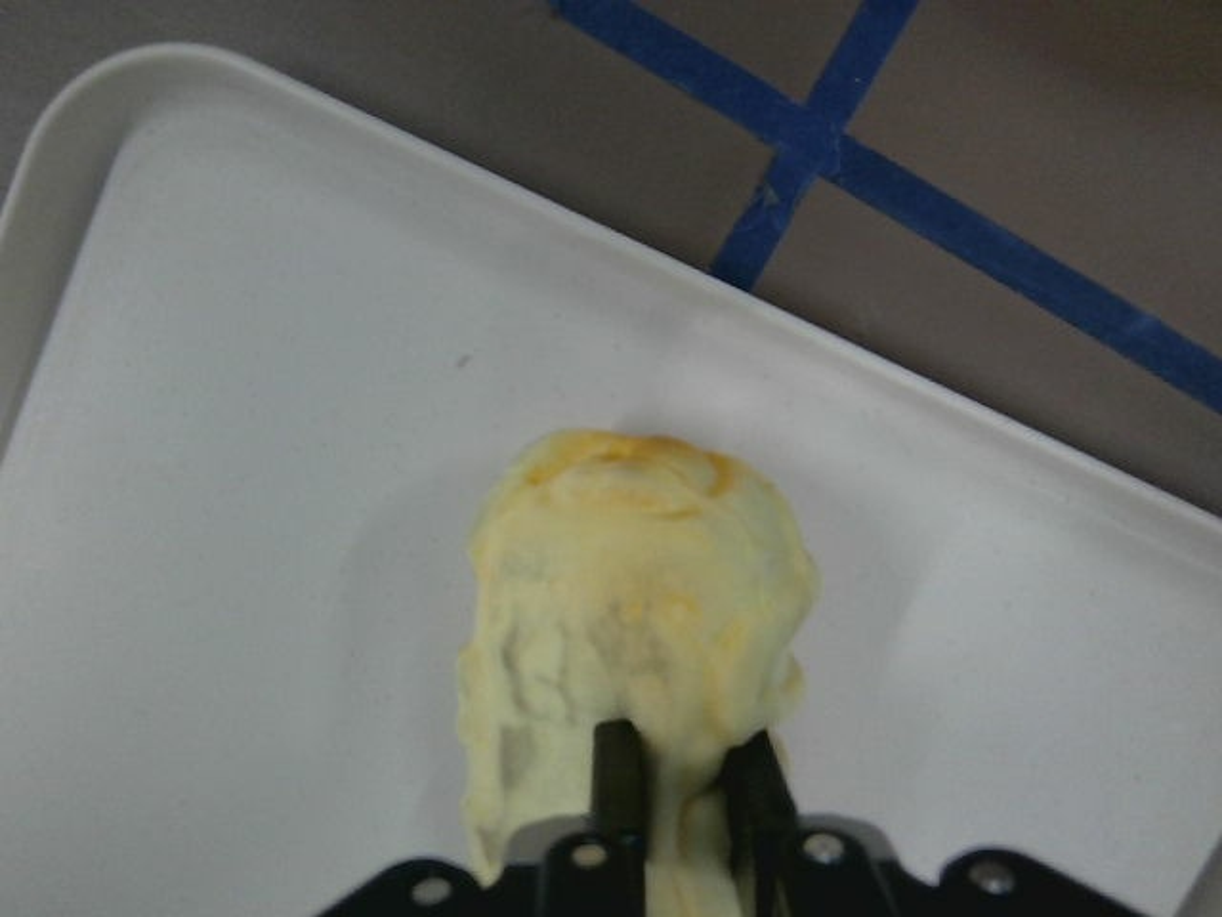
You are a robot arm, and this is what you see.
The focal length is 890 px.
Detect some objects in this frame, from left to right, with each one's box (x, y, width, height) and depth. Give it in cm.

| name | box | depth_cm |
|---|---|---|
| white tray | [0, 46, 1222, 871] | 18.7 |
| blue tape | [710, 0, 208, 288] | 18.2 |
| blue tape | [827, 136, 395, 277] | 18.3 |

